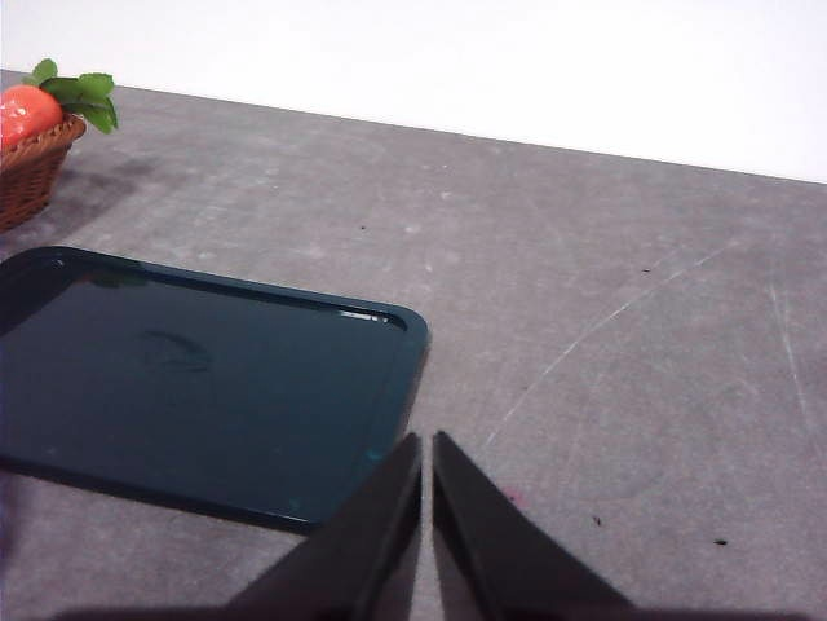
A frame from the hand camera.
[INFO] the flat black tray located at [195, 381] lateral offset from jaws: 0.118 meters left.
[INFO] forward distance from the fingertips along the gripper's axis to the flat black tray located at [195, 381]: 0.162 meters.
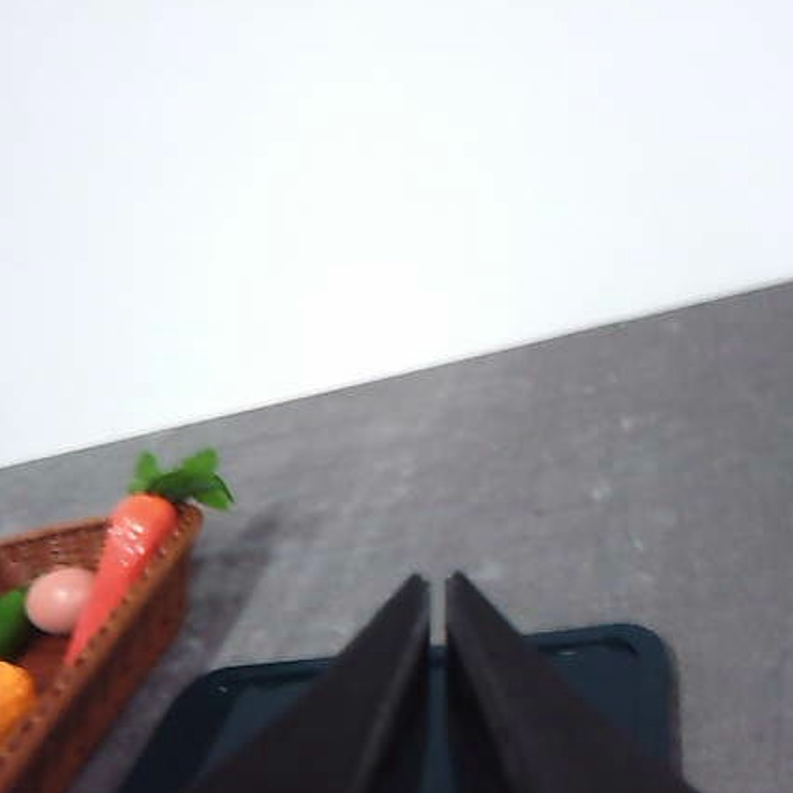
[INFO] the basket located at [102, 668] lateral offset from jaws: 0.177 meters left.
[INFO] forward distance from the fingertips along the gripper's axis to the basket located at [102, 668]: 0.266 meters.
